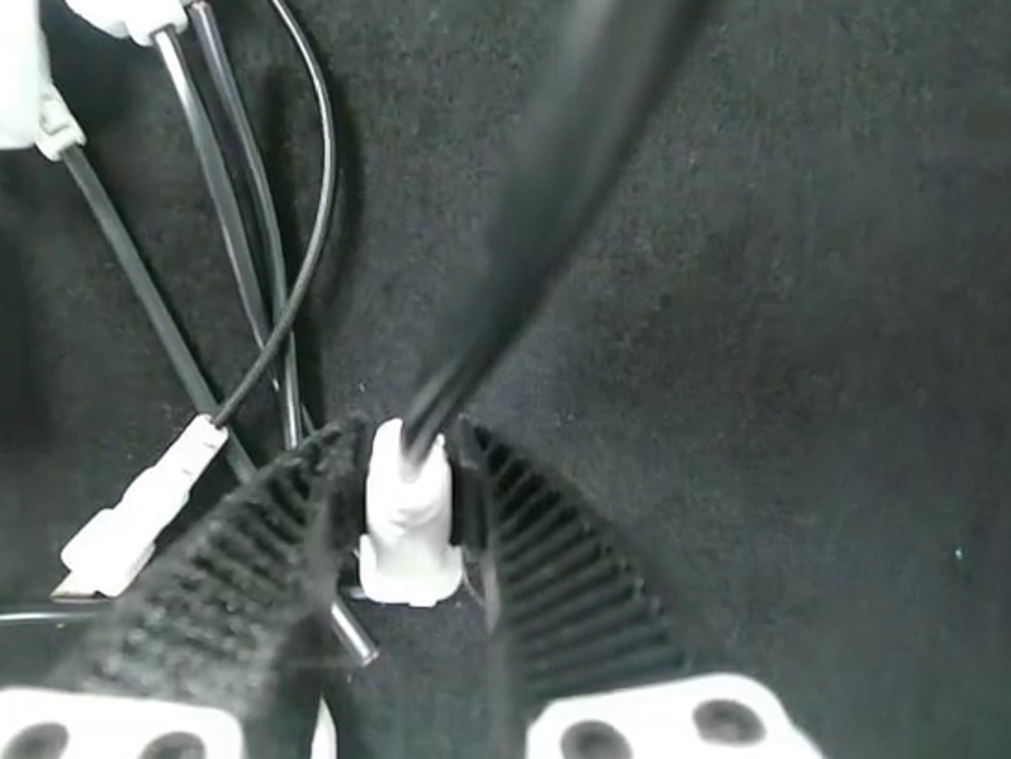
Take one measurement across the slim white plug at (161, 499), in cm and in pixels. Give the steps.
Actual size ≈ 4.7 cm
Opposite edges: (67, 595), (227, 434)
Size in pixels = √((227 - 67)² + (595 - 434)²) = 227 px
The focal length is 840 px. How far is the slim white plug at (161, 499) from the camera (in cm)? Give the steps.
Distance from the camera = focal length × actual size / size in pixels = 840 × 4.7 / 227 = 17.4 cm
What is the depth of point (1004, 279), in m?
0.17
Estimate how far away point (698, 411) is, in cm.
17.5
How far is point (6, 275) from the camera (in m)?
0.19
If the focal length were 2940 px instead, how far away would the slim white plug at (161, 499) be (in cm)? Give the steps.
Distance from the camera = focal length × actual size / size in pixels = 2940 × 4.7 / 227 = 60.9 cm
